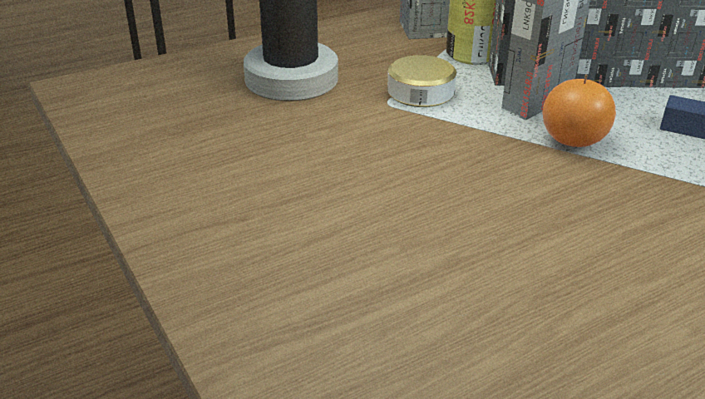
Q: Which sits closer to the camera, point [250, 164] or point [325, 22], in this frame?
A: Point [250, 164].
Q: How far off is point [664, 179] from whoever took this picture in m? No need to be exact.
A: Around 0.77 m.
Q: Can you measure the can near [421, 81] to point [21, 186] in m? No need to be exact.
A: Around 1.60 m.
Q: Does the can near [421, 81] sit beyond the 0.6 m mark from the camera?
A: Yep.
